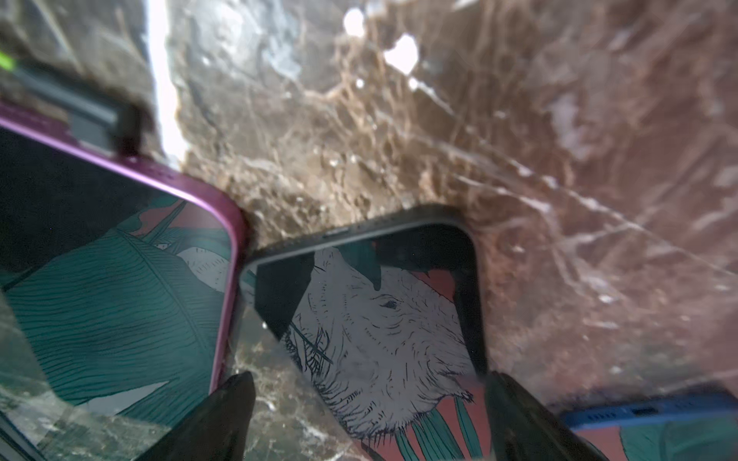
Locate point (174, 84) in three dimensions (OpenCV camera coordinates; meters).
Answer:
(-0.041, -0.030, 0.055)

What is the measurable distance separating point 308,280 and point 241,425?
0.052 meters

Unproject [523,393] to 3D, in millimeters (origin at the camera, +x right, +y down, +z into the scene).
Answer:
(47, 44, 77)

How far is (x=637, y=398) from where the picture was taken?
116mm

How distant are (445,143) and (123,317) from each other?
0.414 ft

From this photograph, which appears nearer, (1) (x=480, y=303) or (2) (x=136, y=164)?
(2) (x=136, y=164)

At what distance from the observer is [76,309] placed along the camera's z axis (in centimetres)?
9.6

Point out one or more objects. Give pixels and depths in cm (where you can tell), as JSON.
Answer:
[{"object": "purple-edged phone", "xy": [100, 279], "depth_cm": 8.6}, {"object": "blue-edged phone", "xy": [639, 415], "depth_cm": 11.3}, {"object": "plug", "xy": [87, 108], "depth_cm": 5.6}, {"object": "dark-framed phone", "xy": [379, 319]}]

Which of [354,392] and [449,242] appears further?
[354,392]

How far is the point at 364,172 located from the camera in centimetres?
6.4

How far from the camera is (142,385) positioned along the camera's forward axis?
13.1 centimetres

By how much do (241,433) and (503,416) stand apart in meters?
0.085

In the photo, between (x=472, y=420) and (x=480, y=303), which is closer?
(x=480, y=303)

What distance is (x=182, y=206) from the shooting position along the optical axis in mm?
68

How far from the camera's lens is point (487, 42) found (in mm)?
48

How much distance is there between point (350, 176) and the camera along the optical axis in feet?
0.212

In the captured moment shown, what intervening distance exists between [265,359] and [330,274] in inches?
2.56

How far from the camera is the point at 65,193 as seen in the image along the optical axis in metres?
0.067
